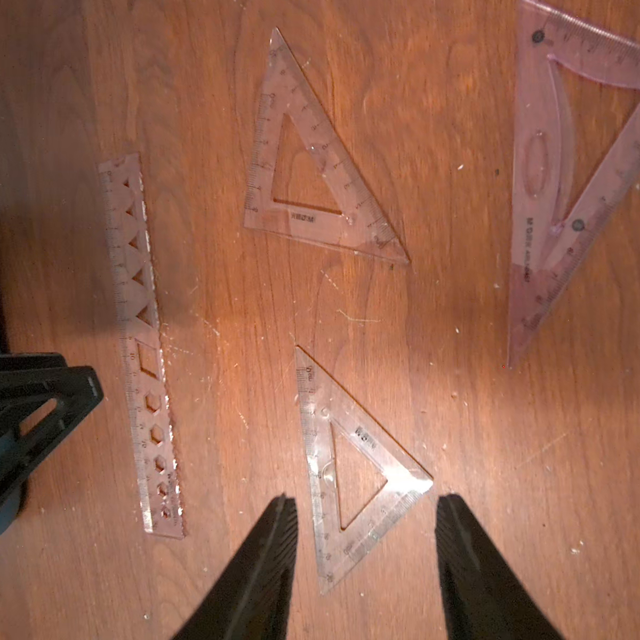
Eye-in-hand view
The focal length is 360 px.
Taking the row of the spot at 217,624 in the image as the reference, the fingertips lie above it.
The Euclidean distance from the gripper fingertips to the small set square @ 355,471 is 79 millimeters.
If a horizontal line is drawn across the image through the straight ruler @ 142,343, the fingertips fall below it.
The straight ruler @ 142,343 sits 174 millimeters from the gripper's fingertips.
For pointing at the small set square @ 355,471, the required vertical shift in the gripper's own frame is down.
